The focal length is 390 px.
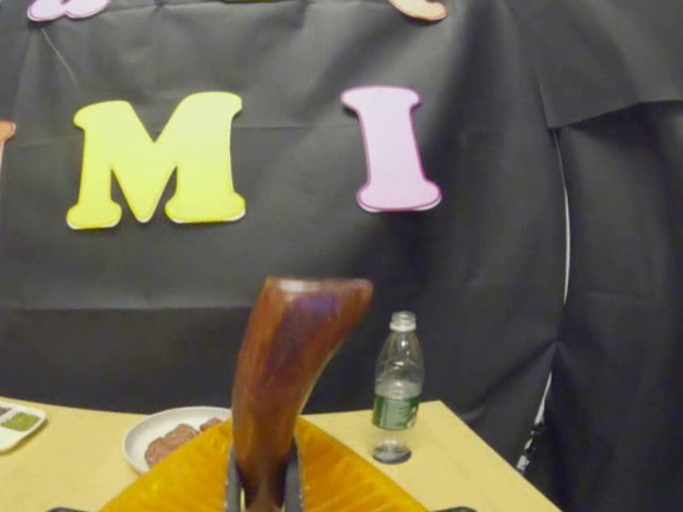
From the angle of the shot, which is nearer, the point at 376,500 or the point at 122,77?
the point at 376,500

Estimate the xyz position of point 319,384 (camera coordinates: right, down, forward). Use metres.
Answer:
(-0.034, 0.277, 0.690)

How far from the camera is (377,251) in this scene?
714mm

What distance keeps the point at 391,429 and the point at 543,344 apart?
0.585 meters

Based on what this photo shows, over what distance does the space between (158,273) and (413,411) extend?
19.63 inches

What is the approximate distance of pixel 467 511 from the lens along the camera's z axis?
0.216 ft

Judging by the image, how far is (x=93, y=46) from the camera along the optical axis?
57.5 centimetres

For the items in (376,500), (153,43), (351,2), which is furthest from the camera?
(351,2)

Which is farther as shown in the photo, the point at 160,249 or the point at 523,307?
the point at 523,307

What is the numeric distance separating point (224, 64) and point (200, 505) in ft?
2.675

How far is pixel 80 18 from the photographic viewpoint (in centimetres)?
55.0

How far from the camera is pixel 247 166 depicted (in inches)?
26.65

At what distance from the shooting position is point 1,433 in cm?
33.8

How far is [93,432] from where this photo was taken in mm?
434

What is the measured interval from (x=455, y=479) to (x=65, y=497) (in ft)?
1.568

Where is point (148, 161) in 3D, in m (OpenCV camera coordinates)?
(-0.353, -0.208, 0.631)

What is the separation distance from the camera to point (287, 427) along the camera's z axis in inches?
3.64

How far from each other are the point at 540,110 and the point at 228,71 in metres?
0.736

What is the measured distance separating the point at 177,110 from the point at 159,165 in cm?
13.4

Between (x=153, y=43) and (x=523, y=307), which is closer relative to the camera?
(x=153, y=43)

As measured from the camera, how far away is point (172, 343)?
0.622 m

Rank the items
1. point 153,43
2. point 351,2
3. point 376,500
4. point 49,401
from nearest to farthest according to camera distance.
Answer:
point 376,500 → point 49,401 → point 153,43 → point 351,2

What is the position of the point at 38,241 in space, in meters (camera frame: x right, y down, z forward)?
(-0.571, -0.041, 0.559)
